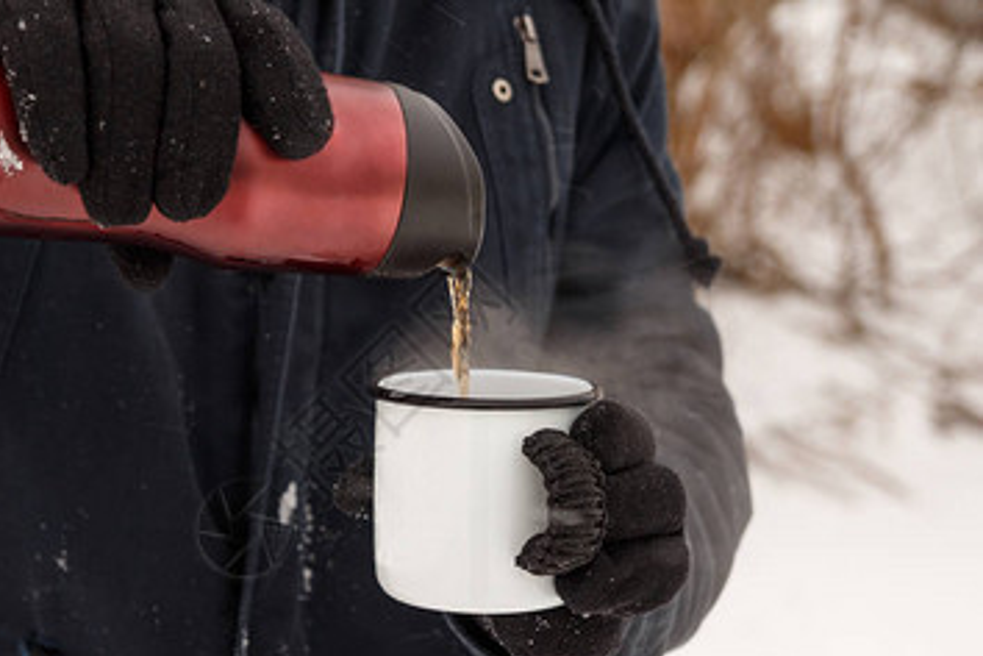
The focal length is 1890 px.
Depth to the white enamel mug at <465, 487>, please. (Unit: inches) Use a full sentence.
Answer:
The scene depth at the white enamel mug at <465, 487> is 28.6 in.
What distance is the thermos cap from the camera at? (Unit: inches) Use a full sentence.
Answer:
In camera coordinates, the thermos cap has a depth of 27.6 in.
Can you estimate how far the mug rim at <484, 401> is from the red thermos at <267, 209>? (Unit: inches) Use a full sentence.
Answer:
The estimated distance from the mug rim at <484, 401> to the red thermos at <267, 209> is 4.3 in.
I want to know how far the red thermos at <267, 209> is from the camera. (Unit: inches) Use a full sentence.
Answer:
The red thermos at <267, 209> sits 27.0 in from the camera.
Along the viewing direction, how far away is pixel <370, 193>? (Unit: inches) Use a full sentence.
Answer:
The camera is separated from pixel <370, 193> by 27.3 in.
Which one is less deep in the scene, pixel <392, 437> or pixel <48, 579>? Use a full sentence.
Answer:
In the comparison between pixel <392, 437> and pixel <48, 579>, the closer to the camera is pixel <392, 437>.
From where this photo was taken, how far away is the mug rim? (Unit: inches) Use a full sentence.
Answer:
The photo places the mug rim at a depth of 28.1 in.
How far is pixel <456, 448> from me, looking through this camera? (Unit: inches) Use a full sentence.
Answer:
The estimated depth of pixel <456, 448> from the camera is 28.4 in.
